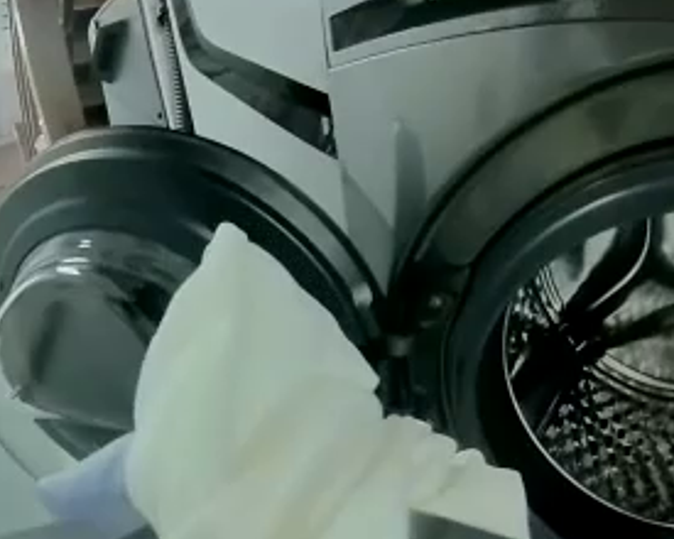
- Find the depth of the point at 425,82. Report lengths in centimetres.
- about 23.0 centimetres
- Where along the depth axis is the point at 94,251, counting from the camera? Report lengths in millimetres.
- about 246 millimetres
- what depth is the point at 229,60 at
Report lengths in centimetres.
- about 52.0 centimetres
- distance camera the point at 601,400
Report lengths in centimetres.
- about 54.4 centimetres
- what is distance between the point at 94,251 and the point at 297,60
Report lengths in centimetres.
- about 39.8 centimetres
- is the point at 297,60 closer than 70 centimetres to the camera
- yep
